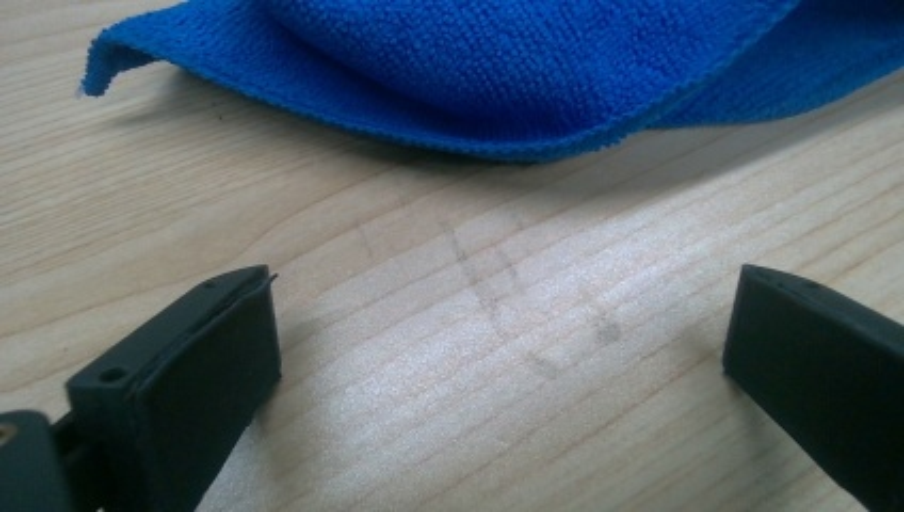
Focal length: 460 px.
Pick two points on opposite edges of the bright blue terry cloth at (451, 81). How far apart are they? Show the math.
Real span ~ 21.4 cm
Endpoints: (84, 81), (868, 81)
Span in pixels = 868 - 84 = 784 px
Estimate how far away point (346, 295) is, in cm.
10.3
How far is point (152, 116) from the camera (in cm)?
12.7
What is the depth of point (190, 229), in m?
0.11
